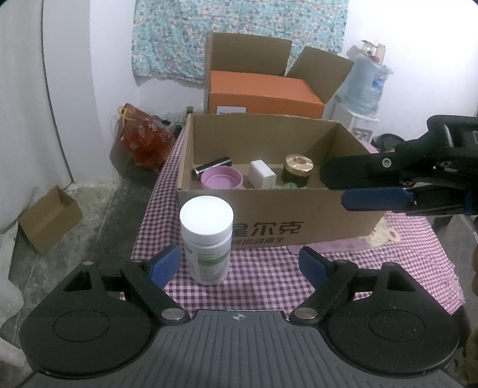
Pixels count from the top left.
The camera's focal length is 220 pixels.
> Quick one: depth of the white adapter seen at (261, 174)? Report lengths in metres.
0.364 metres
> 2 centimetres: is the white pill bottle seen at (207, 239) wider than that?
yes
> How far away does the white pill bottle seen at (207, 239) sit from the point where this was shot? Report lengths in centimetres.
19.3 centimetres
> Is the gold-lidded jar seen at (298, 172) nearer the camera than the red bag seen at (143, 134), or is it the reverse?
the gold-lidded jar
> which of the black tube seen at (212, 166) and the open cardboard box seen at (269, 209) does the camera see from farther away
the black tube
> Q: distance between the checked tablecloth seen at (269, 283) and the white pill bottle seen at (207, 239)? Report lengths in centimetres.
12.2 centimetres
